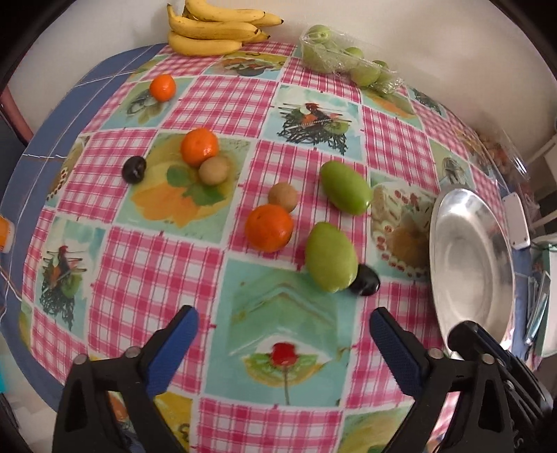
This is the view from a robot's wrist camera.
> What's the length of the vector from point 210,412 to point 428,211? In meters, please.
0.31 m
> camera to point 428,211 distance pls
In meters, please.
0.22 m
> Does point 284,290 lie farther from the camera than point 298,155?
no
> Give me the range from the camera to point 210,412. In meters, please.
0.13 m
